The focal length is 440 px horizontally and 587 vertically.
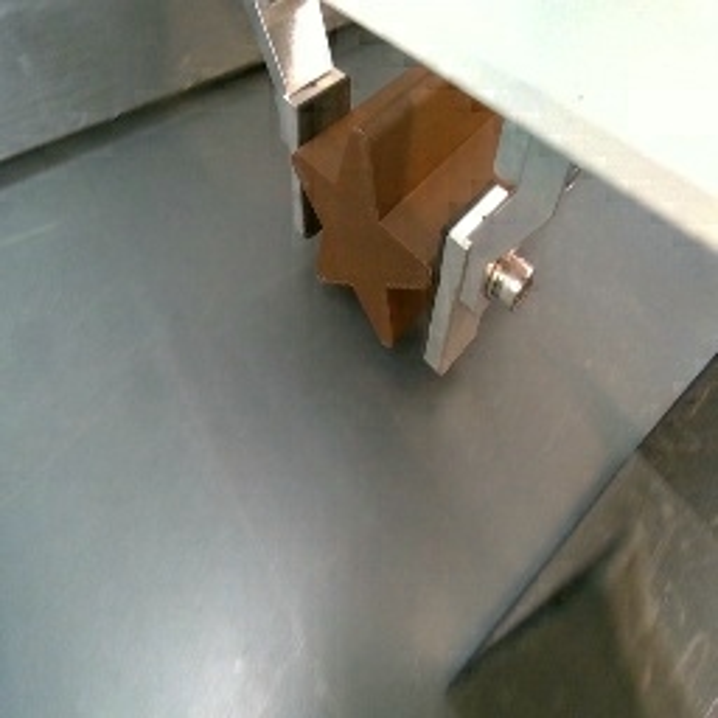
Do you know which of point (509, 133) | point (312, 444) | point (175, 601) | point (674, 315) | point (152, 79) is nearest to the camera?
point (509, 133)

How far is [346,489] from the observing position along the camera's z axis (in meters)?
0.128

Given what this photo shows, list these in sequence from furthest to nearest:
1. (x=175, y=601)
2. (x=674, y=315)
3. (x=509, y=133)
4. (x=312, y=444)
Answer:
(x=674, y=315), (x=312, y=444), (x=175, y=601), (x=509, y=133)

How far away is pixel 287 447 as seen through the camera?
0.436 ft

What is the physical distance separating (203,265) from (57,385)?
0.186ft

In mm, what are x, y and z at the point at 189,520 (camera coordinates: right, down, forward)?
(-45, 33, 122)

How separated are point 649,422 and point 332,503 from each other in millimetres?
105

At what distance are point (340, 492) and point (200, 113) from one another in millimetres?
157

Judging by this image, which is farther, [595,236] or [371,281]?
[595,236]

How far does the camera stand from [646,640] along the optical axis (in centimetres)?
10.6

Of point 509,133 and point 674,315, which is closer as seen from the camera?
point 509,133

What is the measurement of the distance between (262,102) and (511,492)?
0.572ft

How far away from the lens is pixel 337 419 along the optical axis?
0.452 feet

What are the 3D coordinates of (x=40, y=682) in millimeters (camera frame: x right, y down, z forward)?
(-74, 57, 104)

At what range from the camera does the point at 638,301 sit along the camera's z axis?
0.164 m

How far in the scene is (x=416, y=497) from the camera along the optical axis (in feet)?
0.417

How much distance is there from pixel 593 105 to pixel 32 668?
0.478 ft

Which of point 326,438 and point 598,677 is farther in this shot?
point 326,438

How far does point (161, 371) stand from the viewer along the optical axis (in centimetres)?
14.3

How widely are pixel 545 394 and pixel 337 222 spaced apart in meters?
0.080

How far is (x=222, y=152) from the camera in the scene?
19.5 cm

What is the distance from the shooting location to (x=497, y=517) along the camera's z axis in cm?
12.6

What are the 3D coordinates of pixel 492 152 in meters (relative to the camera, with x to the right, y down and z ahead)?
(0.043, -0.048, 0.134)
